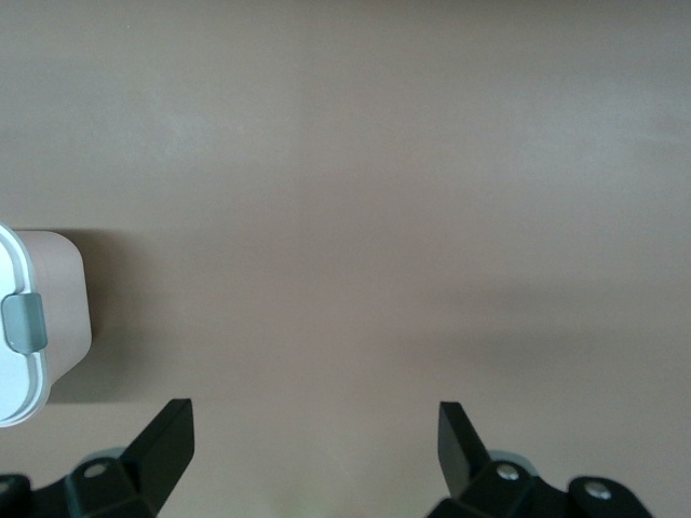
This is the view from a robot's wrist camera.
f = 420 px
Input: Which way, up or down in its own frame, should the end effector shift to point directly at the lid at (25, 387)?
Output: Down.
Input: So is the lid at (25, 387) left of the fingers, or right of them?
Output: Left.
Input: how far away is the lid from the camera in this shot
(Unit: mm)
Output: 449 millimeters.
